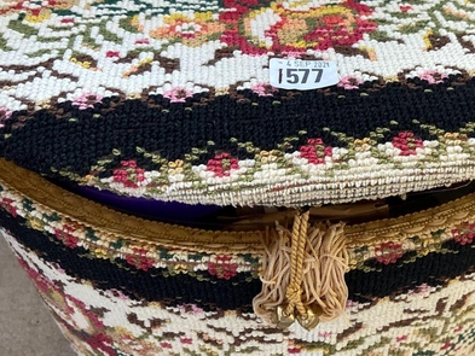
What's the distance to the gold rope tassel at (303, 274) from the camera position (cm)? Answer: 61.1 centimeters.
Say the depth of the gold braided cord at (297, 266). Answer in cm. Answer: 60.7 centimeters.
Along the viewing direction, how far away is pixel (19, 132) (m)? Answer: 0.586 meters.
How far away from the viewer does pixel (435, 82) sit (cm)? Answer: 61.6 centimeters.
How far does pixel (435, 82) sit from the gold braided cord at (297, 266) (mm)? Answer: 152 millimeters.
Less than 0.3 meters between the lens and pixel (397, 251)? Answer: No.
